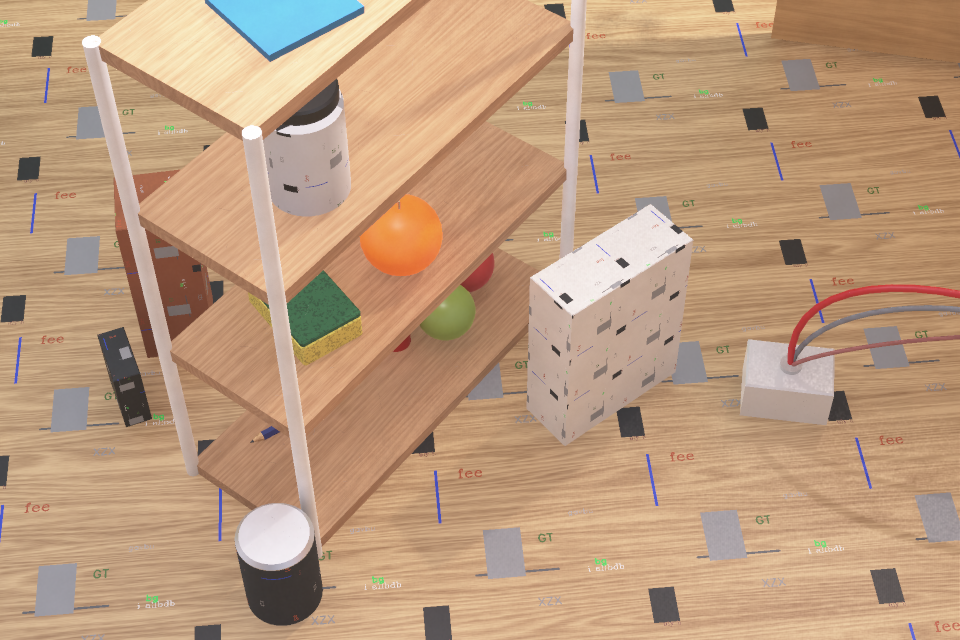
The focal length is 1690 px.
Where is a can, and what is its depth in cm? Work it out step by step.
Location: (279, 563)
Endpoints: (241, 571), (317, 556)
Apparent size = √((317 - 241)² + (571 - 556)²) = 77 px
True size ≈ 7.1 cm
Distance = focal length × true size / apparent size = 1690 × 7.1 / 77 = 155.8 cm
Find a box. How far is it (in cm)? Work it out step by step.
Location: (124, 376)
Endpoints: (111, 331), (139, 422)
Apparent size = √((139 - 111)² + (422 - 331)²) = 95 px
True size ≈ 10.1 cm
Distance = focal length × true size / apparent size = 1690 × 10.1 / 95 = 179.7 cm
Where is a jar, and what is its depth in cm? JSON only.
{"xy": [310, 157], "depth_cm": 137.9}
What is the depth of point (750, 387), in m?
1.748
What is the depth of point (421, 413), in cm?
177.3
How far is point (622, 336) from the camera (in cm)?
169.3
